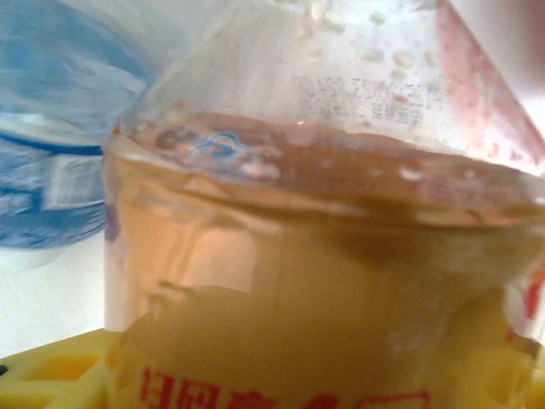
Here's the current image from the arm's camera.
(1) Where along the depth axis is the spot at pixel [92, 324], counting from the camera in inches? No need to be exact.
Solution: The spot at pixel [92, 324] sits 6 in from the camera.
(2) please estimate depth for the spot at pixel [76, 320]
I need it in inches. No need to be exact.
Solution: The spot at pixel [76, 320] is at a depth of 6 in.
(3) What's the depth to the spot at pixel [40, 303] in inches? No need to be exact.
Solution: The camera sees the spot at pixel [40, 303] at a depth of 7 in.
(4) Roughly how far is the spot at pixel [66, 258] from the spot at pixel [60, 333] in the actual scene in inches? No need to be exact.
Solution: The Euclidean distance from the spot at pixel [66, 258] to the spot at pixel [60, 333] measures 2 in.
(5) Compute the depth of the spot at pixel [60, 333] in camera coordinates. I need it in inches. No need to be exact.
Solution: The camera sees the spot at pixel [60, 333] at a depth of 7 in.
